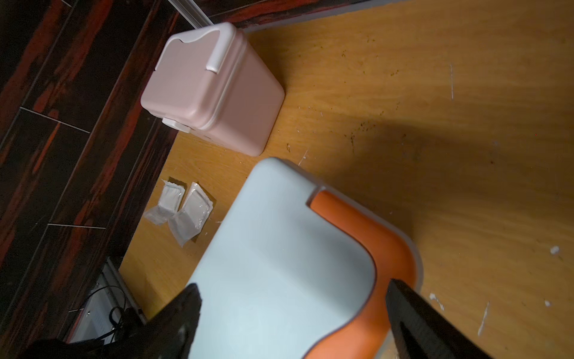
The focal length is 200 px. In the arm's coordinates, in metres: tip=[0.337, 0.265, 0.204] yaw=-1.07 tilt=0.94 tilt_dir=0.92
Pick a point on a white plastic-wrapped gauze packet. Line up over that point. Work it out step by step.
White plastic-wrapped gauze packet: pixel (186, 223)
Where the gripper would land: (323, 284)
Offset right in the picture: about -0.382 m
Offset up in the picture: about 0.085 m
Picture right, in the arm's axes = (cos(yaw), sin(yaw)) = (cos(-1.07), sin(-1.07)) = (0.480, -0.877)
Picture up, in the arm's axes = (-sin(yaw), cos(yaw)) = (0.877, 0.480)
Move = offset right * picture right + offset up * picture up = -0.382 * (0.480, -0.877) + 0.085 * (0.877, 0.480) = (-0.109, 0.376) m
New position = tip + move = (0.337, 0.265) + (-0.109, 0.376) = (0.228, 0.641) m
Distance to move = sqrt((-0.109)^2 + 0.376^2) = 0.391 m
Lined up before moving (within 0.02 m)? 0.391 >= 0.02, so no
